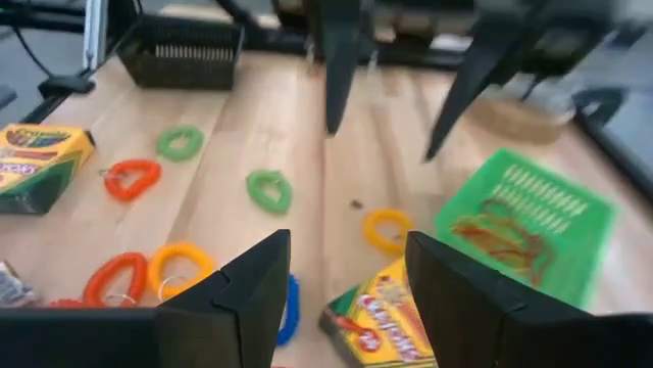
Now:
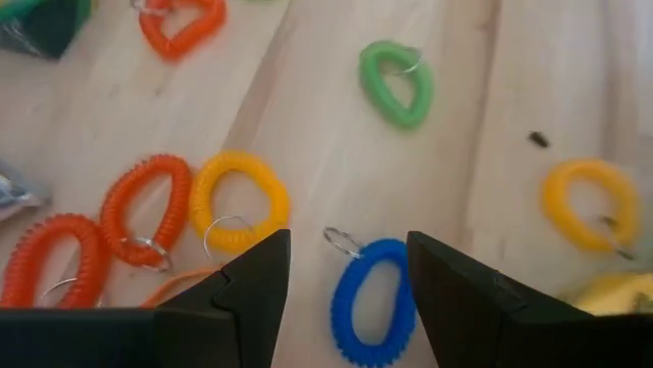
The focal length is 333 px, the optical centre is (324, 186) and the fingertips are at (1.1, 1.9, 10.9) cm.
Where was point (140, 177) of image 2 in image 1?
[110, 269]
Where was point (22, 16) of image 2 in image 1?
[31, 189]
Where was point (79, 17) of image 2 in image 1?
[62, 186]
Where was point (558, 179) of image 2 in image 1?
[370, 222]
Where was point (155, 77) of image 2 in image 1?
[116, 213]
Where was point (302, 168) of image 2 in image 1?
[219, 245]
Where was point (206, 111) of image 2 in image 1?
[153, 225]
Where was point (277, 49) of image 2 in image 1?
[195, 185]
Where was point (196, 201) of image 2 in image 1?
[151, 274]
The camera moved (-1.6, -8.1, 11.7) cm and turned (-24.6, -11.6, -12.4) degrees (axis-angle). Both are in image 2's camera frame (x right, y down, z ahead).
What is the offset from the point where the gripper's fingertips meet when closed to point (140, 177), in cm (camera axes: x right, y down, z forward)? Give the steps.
Same point in image 1: (110, 269)
Lens distortion: small
Corrected for the turn = (110, 269) rotated by (24.6, 11.6, 12.4) degrees = (197, 86)
Parallax in y = 86 - 177 = -91 px
Pixels from centre = 86 - 186 = -100 px
Depth = (focal length · move down - pixels from centre · move ahead) / parallax = (333 · (-8.1) - (-100) · 11.7) / (-91) = (-2697.3 - (-1170)) / (-91) = -1527.3 / (-91) = 16.8 cm
Right of the camera = (x - centre x) · depth / focal length = (140 - 324) · 16.8 / 333 = -9.3 cm
Down from the camera = (y - centre y) · depth / focal length = (177 - 186) · 16.8 / 333 = -0.5 cm
From the fingertips = (right, down, depth) - fingertips = (-9.3, -0.5, 16.8) - (1.1, 1.9, 10.9) = (-10.4, -2.4, 5.9) cm
Would closing now pinch that exact spot? no
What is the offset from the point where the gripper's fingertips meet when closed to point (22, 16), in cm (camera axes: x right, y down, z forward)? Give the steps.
Same point in image 1: (31, 189)
Lens distortion: small
Corrected for the turn = (31, 189) rotated by (24.6, 11.6, 12.4) degrees = (127, -9)
Parallax in x = 127 - 22 = 105 px
Pixels from centre = 127 - 324 = -197 px
Depth = (focal length · move right - pixels from centre · move ahead) / parallax = (333 · (-1.6) - (-197) · 11.7) / 105 = (-532.8 - (-2304.9)) / 105 = 1772.1 / 105 = 16.9 cm
Right of the camera = (x - centre x) · depth / focal length = (22 - 324) · 16.9 / 333 = -15.3 cm
Down from the camera = (y - centre y) · depth / focal length = (16 - 186) · 16.9 / 333 = -8.6 cm
From the fingertips = (right, down, depth) - fingertips = (-15.3, -8.6, 16.9) - (1.1, 1.9, 10.9) = (-16.4, -10.5, 6.0) cm
Would closing now pinch that exact spot? no
